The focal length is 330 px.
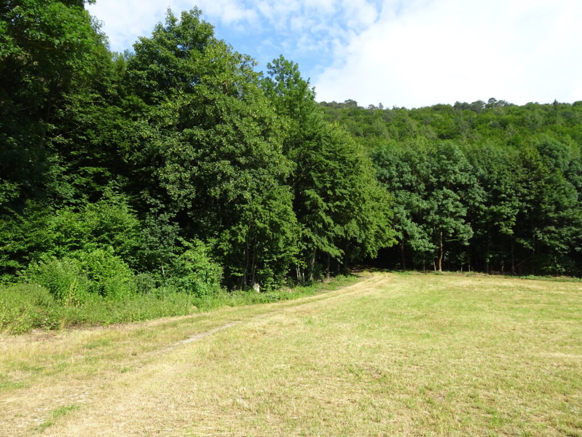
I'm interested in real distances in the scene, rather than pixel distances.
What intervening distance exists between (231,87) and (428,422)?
18.8m

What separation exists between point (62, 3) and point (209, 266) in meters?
13.4

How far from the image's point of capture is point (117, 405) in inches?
201

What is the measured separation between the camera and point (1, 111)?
14.8 metres

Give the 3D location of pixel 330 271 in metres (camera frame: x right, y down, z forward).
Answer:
(4.06, 5.40, 33.88)

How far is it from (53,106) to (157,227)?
10145 millimetres

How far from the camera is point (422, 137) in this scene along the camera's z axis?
157 feet

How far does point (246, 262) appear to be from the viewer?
19.4 meters

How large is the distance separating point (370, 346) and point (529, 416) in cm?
400

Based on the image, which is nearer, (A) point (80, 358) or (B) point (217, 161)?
(A) point (80, 358)

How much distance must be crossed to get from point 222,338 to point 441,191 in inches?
1412

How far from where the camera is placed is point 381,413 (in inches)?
196

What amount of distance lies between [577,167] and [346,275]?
29.9 meters

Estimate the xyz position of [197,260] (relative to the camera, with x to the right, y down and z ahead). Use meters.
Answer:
(-4.46, 1.99, 15.73)

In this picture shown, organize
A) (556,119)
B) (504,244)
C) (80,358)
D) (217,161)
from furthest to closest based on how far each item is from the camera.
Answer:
(556,119) > (504,244) > (217,161) > (80,358)

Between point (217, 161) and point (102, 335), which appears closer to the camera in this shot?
point (102, 335)

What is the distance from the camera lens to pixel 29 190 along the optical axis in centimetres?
1515

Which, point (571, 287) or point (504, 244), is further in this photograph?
point (504, 244)

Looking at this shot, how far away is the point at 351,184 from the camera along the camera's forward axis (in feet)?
79.7

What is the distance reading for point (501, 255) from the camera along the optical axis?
37438 mm

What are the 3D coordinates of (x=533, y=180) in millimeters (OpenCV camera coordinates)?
(26406, -4108, 35812)

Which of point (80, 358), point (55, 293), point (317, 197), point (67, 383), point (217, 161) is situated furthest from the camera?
point (317, 197)

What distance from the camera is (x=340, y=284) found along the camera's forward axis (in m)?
26.6
